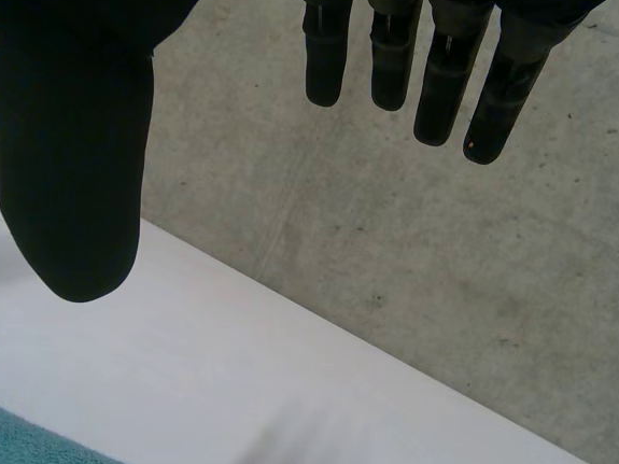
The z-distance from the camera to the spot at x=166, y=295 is 0.577 meters.
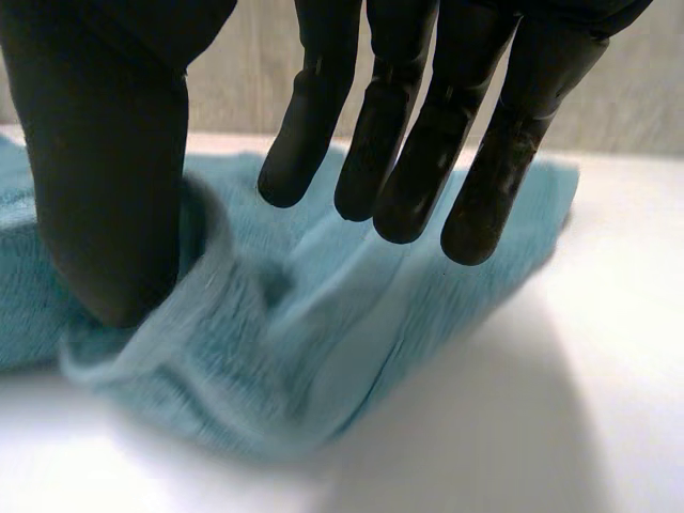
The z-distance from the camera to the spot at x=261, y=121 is 0.710 meters.
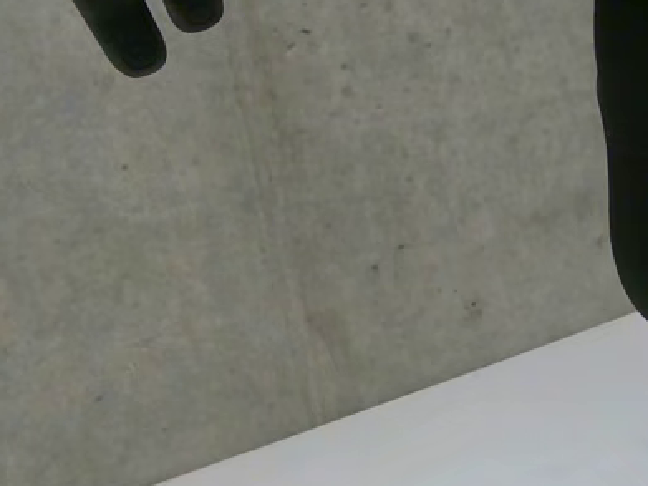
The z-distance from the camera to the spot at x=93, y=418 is 0.671 meters.
